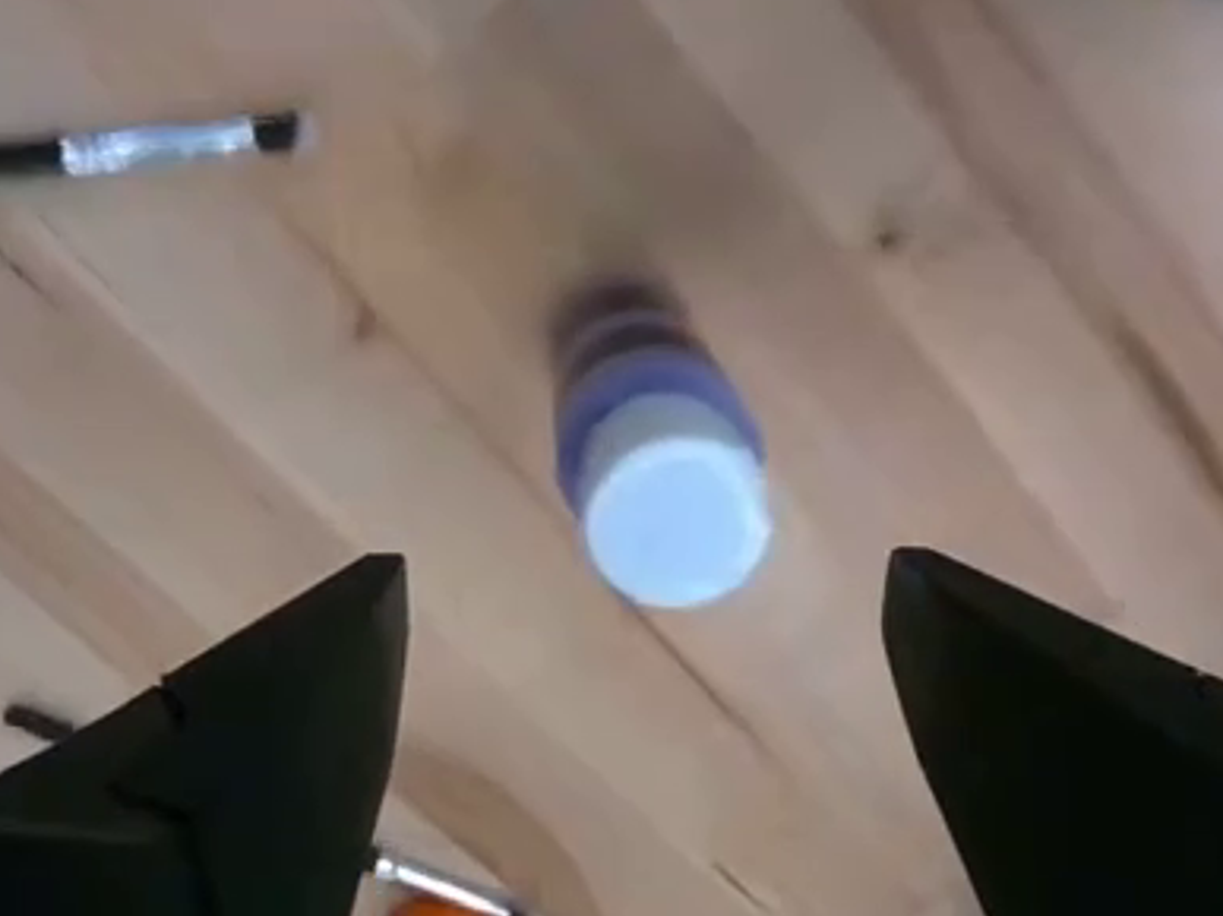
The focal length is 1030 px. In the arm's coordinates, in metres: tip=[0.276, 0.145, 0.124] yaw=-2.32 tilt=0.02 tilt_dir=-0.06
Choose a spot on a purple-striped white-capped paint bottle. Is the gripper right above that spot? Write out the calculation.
Purple-striped white-capped paint bottle: at (658, 434)
Spot straight below the gripper: (653, 477)
Gap right in the image ≈ 0.002 m
Gap up in the image ≈ 0.006 m
Image right, in the arm's axes = (cos(yaw), sin(yaw)) = (cos(-2.32), sin(-2.32)) = (-0.681, -0.732)
Image up, in the arm's axes = (-sin(yaw), cos(yaw)) = (0.732, -0.681)
Move = gap right · image right + gap up · image up = 0.002 · (-0.681, -0.732) + 0.006 · (0.732, -0.681) = (0.003, -0.006) m
Goal = tip + move = (0.276, 0.145) + (0.003, -0.006) = (0.279, 0.139) m
Length of the move = √(0.003² + (-0.006)²) = 0.007 m
Lined up (within 0.02 m)? 0.007 < 0.02, so yes
